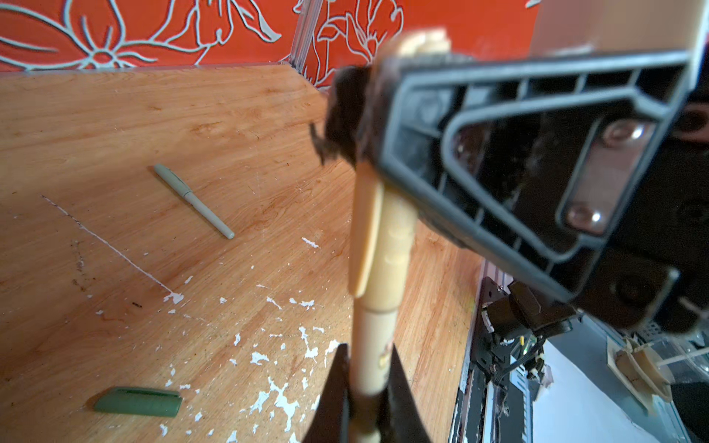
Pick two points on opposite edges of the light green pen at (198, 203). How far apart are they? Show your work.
Physical size ≈ 14.0 cm
Edge pixels: (155, 164), (233, 236)
Apparent size = √((233 - 155)² + (236 - 164)²) = 106 px
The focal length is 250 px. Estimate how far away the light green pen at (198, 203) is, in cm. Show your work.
Depth = focal length × physical size / apparent size = 250 × 14.0 / 106 = 33.0 cm
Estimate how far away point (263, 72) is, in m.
0.617
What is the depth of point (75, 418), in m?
0.192
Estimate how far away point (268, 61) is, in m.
0.694
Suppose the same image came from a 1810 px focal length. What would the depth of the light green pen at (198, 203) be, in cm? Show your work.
Depth = focal length × physical size / apparent size = 1810 × 14.0 / 106 = 239.1 cm
